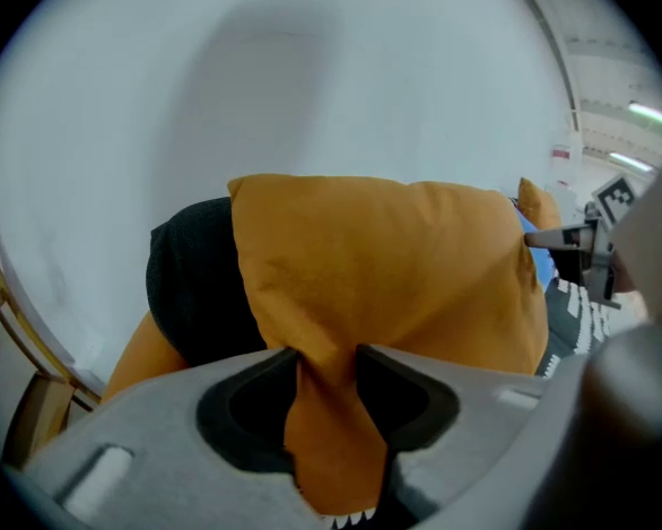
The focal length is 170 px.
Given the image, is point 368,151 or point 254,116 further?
point 368,151

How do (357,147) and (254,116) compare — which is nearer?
(254,116)

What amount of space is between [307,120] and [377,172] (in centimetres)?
15.8

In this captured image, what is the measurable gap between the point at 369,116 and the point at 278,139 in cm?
16.9

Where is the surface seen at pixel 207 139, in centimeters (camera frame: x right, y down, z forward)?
(-19.0, -19.5, 19.4)

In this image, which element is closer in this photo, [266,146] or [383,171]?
[266,146]

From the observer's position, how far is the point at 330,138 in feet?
0.82

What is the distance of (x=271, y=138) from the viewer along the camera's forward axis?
0.742ft

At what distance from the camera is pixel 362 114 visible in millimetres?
243

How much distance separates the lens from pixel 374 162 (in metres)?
0.29

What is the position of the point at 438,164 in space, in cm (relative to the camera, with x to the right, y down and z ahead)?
(25.8, -24.1, 33.6)

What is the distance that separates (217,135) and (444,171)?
0.48 m

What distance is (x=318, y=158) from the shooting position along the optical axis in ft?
0.85

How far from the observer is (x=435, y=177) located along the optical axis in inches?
13.67

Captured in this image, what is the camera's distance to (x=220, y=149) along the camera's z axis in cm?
20.8

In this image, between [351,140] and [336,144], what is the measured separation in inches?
1.22

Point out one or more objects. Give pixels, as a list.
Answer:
- orange cushion (374, 274)

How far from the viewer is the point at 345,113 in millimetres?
235
